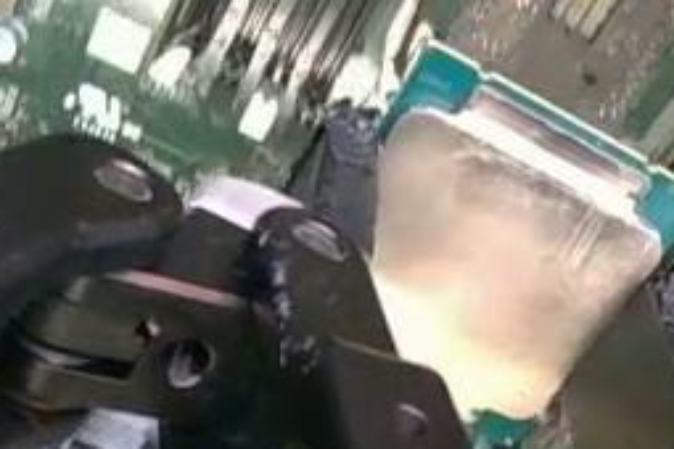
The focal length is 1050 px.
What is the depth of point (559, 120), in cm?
14.1
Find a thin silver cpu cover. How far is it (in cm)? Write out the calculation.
Location: (511, 239)
Edge pixels: (381, 158), (596, 329)
Size in the image = sqrt((596 - 381)**2 + (329 - 158)**2) = 275 px
Actual size ~ 3.9 cm
Depth = focal length * actual size / size in the image = 1050 * 3.9 / 275 = 14.9 cm
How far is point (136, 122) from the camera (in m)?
0.271
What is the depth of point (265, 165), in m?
0.277
